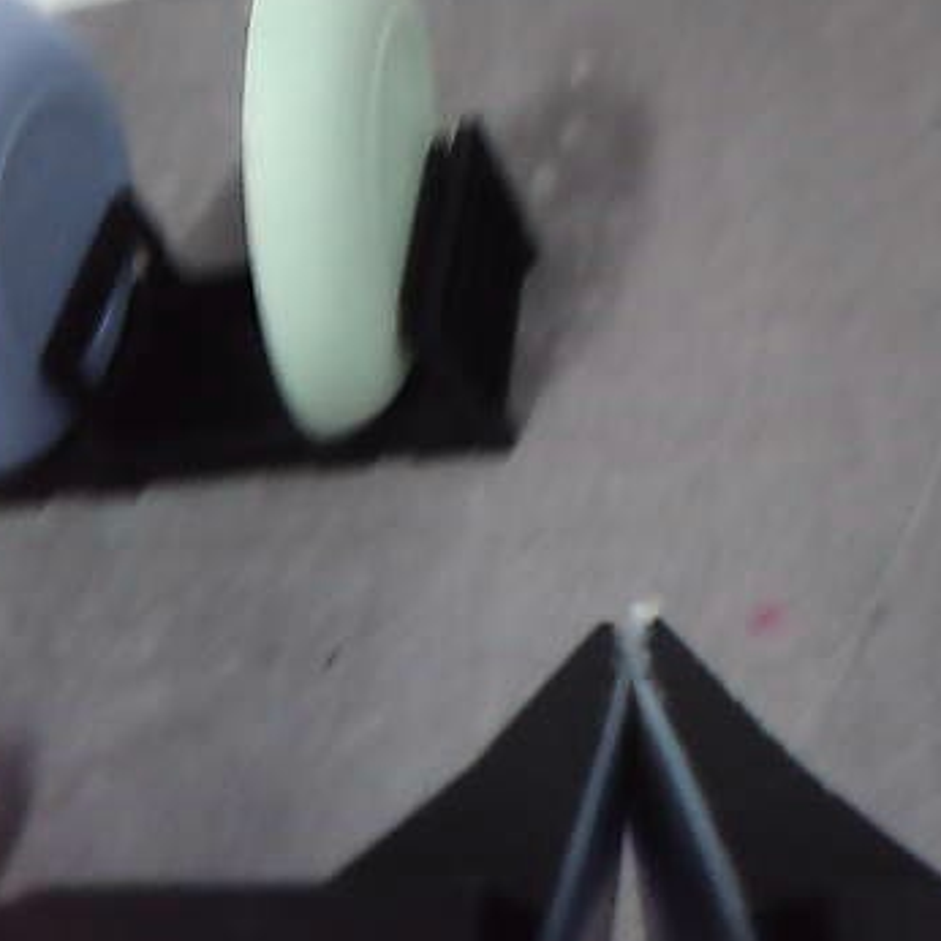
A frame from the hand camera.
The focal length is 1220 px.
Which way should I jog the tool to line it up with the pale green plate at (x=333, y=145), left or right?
The side of the gripper that the pale green plate at (x=333, y=145) is on is the left.
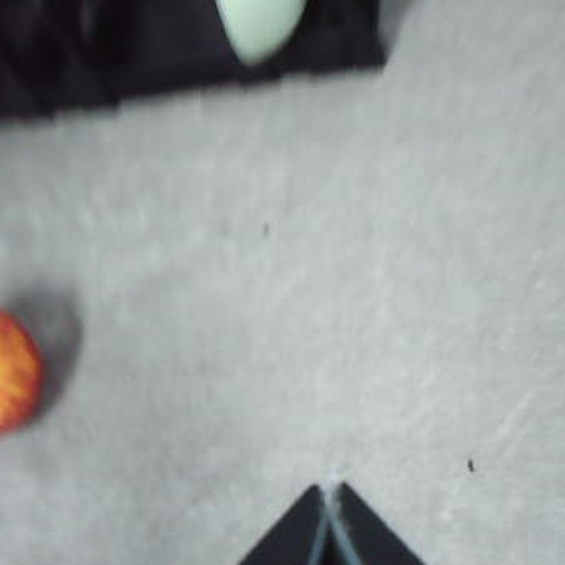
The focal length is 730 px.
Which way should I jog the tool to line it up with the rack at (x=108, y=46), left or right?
The side of the gripper that the rack at (x=108, y=46) is on is the left.
